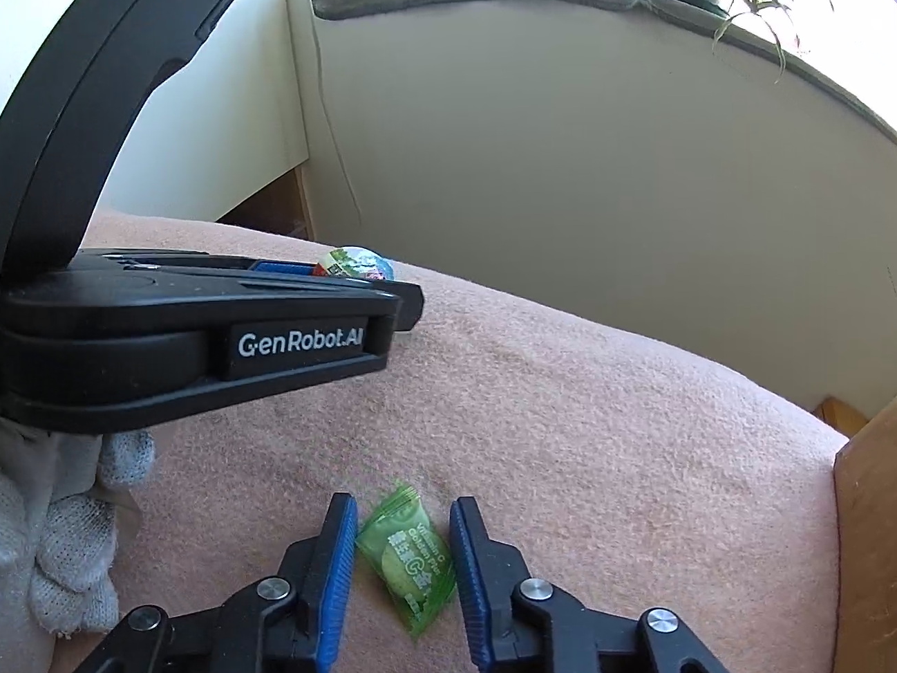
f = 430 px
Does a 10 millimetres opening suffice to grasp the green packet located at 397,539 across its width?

no

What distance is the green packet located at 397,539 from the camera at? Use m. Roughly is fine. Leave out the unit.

0.12

